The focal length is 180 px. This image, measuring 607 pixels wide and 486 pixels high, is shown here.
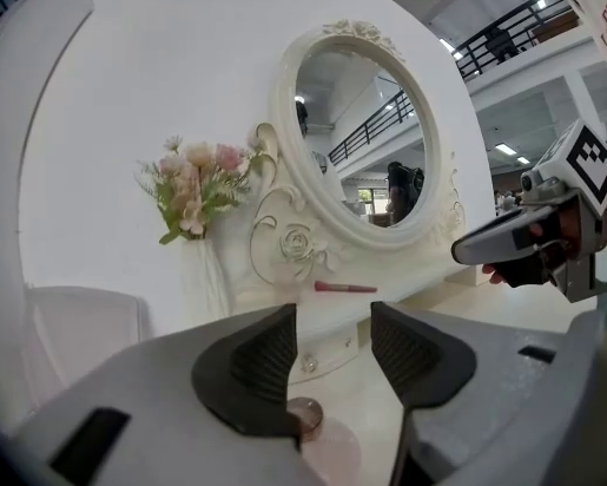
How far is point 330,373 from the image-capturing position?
0.24 m

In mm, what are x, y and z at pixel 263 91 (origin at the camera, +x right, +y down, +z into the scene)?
(-95, -309, 292)

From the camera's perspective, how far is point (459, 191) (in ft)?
1.52

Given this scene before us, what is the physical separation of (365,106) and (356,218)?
333 mm

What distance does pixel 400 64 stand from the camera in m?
0.36

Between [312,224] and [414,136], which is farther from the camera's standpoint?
[414,136]

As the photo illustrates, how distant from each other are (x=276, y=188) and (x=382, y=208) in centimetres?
26.7

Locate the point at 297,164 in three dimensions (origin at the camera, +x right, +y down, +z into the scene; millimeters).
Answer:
(-14, -146, 314)

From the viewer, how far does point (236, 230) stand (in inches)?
12.24

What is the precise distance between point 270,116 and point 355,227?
285 millimetres

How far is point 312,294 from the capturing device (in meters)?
0.33

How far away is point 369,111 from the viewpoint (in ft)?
1.28

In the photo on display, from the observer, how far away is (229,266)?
31.4 centimetres

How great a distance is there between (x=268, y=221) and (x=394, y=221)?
316 millimetres

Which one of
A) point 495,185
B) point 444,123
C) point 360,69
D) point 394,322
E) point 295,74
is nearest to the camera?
point 394,322

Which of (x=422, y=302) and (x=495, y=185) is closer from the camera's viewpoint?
(x=422, y=302)

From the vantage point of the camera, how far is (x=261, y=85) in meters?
0.29

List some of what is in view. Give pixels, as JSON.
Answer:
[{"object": "oval mirror", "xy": [360, 140]}, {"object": "brown cap", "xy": [305, 418]}]
